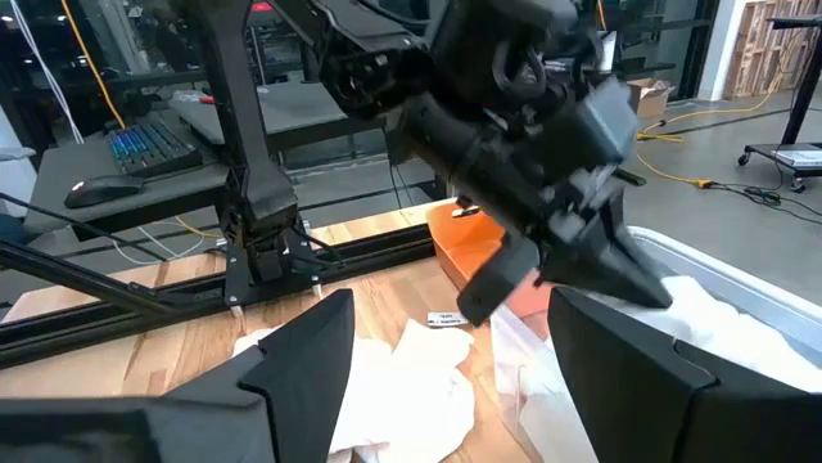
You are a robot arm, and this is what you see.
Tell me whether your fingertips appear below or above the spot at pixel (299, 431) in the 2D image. In the 2D image, the fingertips are above the spot at pixel (299, 431).
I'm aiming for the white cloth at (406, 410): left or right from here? Going by the photo, left.
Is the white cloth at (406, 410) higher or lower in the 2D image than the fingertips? The white cloth at (406, 410) is lower in the 2D image.
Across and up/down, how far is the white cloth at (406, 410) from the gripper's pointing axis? Move the gripper 2.4 centimeters left and 24.0 centimeters down.
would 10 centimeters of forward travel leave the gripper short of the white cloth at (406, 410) yes
